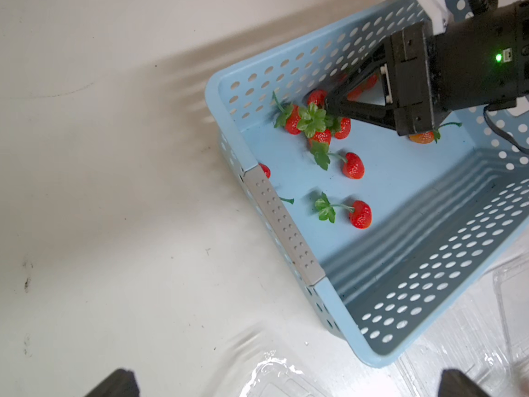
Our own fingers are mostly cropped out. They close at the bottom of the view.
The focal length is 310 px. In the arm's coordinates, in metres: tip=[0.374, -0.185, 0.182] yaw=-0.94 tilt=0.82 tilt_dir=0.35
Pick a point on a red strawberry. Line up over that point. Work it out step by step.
Red strawberry: pixel (352, 168)
Where the gripper would land: (231, 341)
Offset right in the image ≈ 0.106 m
Offset up in the image ≈ 0.144 m
Image right, in the arm's axes = (cos(yaw), sin(yaw)) = (cos(-0.94), sin(-0.94)) = (0.590, -0.808)
Image up, in the arm's axes = (-sin(yaw), cos(yaw)) = (0.808, 0.590)
Move = offset right · image right + offset up · image up = 0.106 · (0.590, -0.808) + 0.144 · (0.808, 0.590) = (0.179, -0.001) m
Goal = tip + move = (0.374, -0.185) + (0.179, -0.001) = (0.553, -0.186) m
Distance to move = √(0.179² + (-0.001)²) = 0.179 m
Already lined up (within 0.02 m)? 0.179 ≥ 0.02, so no
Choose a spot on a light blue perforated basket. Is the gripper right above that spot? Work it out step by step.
Light blue perforated basket: pixel (453, 196)
Where the gripper would land: (231, 341)
Offset right in the image ≈ 0.234 m
Offset up in the image ≈ 0.132 m
Image right, in the arm's axes = (cos(yaw), sin(yaw)) = (cos(-0.94), sin(-0.94)) = (0.590, -0.808)
Image up, in the arm's axes = (-sin(yaw), cos(yaw)) = (0.808, 0.590)
Move = offset right · image right + offset up · image up = 0.234 · (0.590, -0.808) + 0.132 · (0.808, 0.590) = (0.245, -0.111) m
Goal = tip + move = (0.374, -0.185) + (0.245, -0.111) = (0.619, -0.296) m
Distance to move = √(0.245² + (-0.111)²) = 0.269 m
Lined up (within 0.02 m)? 0.269 ≥ 0.02, so no
